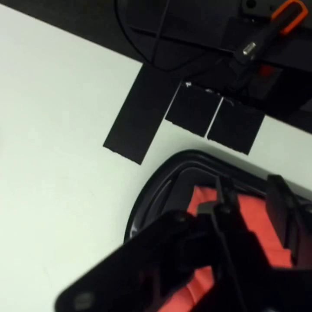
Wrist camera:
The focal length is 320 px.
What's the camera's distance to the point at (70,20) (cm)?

Its depth is about 115.6 cm.

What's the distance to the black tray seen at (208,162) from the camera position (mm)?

Close to 327 mm.

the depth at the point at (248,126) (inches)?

Roughly 13.4 in from the viewpoint.

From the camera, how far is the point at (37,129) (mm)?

Close to 388 mm.

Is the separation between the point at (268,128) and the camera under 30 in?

Yes.

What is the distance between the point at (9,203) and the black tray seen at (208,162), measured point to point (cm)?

~23.7 cm

